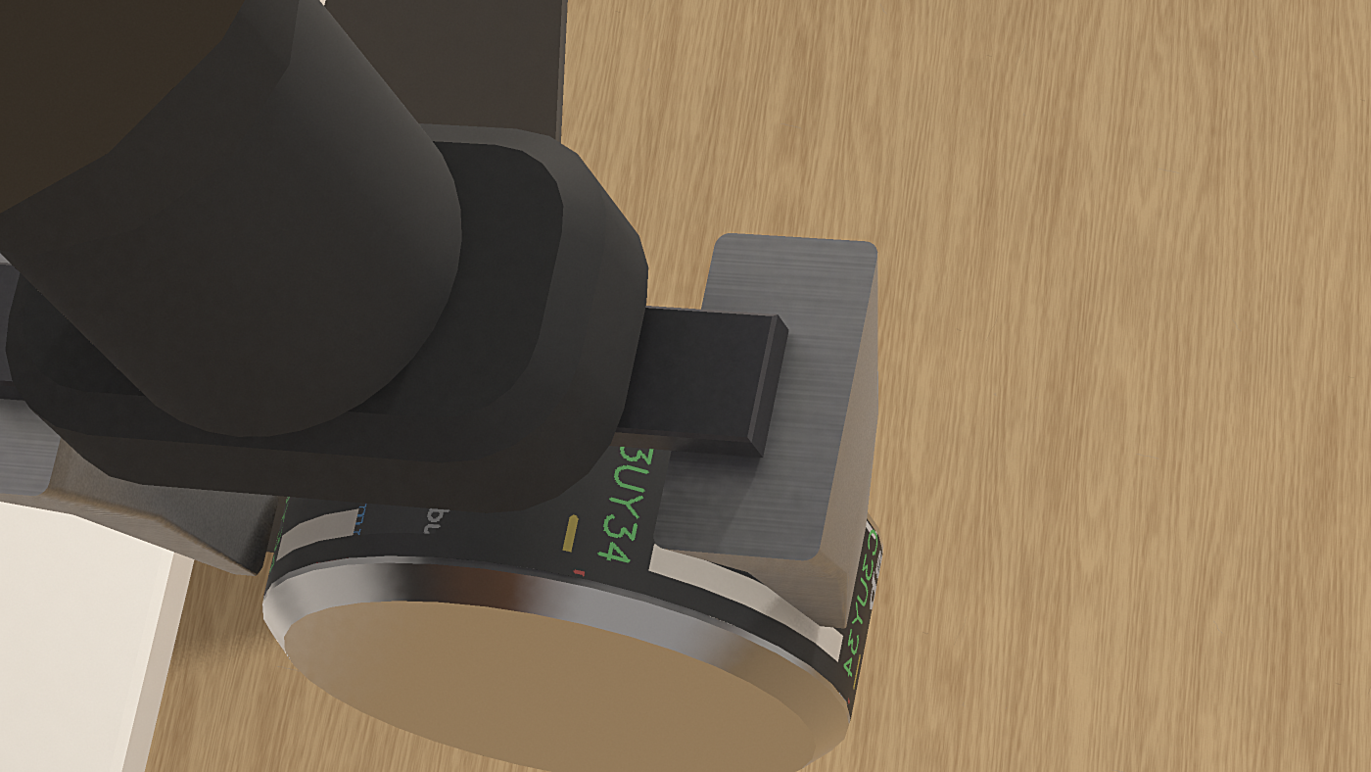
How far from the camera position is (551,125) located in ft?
5.987

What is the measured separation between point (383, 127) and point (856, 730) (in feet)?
4.507

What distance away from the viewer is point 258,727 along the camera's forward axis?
1.961 meters

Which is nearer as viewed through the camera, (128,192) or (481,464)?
(128,192)

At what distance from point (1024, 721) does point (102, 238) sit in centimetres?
141.9

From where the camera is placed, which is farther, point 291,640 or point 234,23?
point 291,640

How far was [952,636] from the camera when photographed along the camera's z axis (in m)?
2.008

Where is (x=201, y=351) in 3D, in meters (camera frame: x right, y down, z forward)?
(-0.057, -0.004, 0.611)

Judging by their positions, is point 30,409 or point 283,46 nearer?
point 283,46

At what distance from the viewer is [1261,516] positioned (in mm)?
2056

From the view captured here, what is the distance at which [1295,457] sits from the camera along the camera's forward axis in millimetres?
2078

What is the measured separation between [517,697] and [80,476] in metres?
0.082

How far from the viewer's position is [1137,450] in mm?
2076

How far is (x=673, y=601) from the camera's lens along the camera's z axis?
702mm

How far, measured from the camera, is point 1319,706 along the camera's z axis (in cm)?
199.4

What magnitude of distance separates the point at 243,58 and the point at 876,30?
1.669 metres

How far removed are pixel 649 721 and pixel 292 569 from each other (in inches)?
2.23

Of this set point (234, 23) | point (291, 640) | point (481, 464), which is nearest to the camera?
point (234, 23)

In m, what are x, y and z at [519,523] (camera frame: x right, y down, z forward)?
(-0.022, 0.019, 0.702)

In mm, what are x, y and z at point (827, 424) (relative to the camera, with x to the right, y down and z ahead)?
(18, 5, 651)

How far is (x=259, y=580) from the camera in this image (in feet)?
6.589

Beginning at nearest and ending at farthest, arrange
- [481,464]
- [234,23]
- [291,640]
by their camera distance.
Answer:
[234,23] → [481,464] → [291,640]
